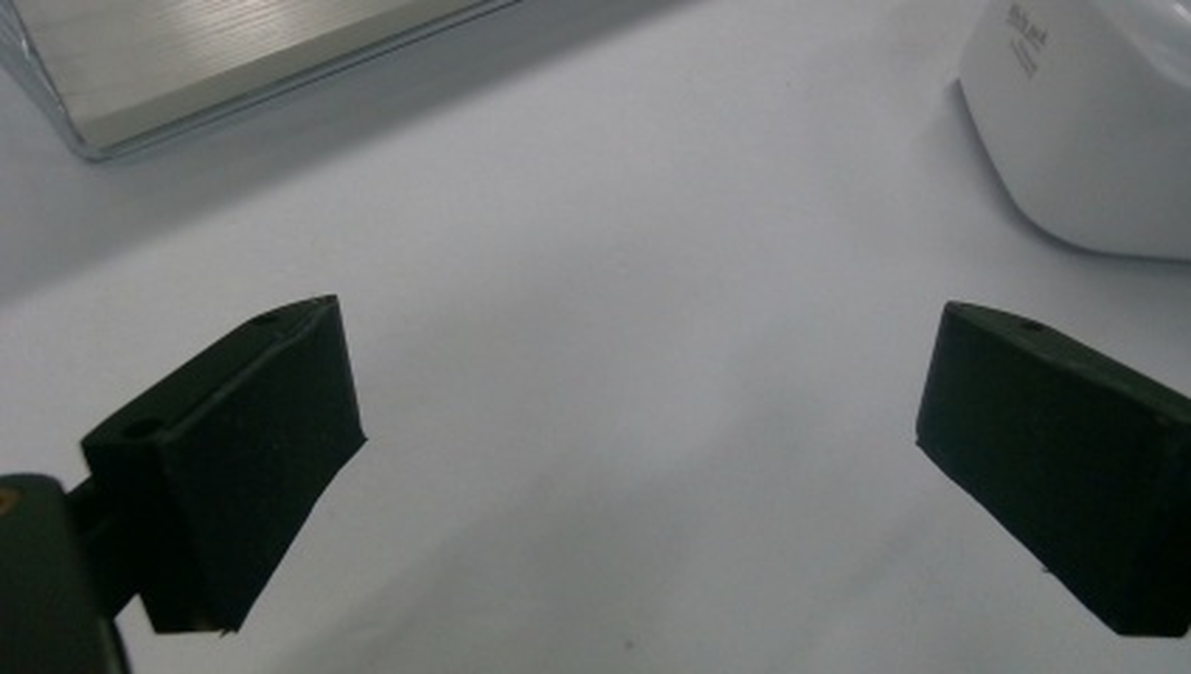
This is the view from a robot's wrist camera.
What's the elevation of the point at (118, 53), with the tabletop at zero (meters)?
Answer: Roughly 0.015 metres
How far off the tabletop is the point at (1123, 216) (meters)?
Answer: Roughly 0.017 metres
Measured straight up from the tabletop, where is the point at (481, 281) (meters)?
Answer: Roughly 0.000 metres
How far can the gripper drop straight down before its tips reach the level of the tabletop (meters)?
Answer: Roughly 0.038 metres
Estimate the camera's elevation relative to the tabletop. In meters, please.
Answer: Roughly 0.131 metres
